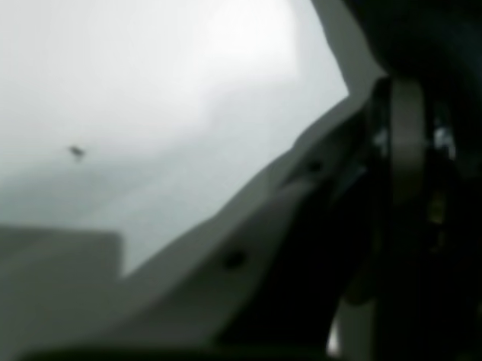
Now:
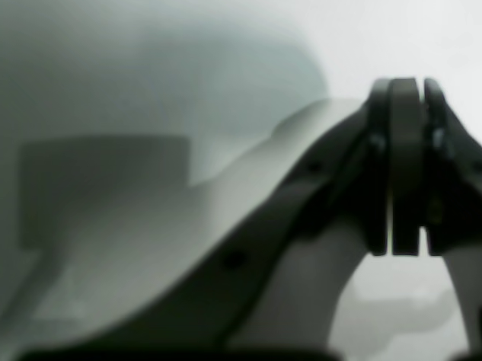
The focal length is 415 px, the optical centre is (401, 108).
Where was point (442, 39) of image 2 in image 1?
out of view
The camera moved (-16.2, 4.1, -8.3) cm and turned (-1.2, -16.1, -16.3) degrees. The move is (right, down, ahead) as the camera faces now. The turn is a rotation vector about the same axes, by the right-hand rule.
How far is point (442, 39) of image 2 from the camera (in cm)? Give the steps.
Same point in image 1: out of view, so can't triangulate
Depth by eye ≈ 16.3 cm
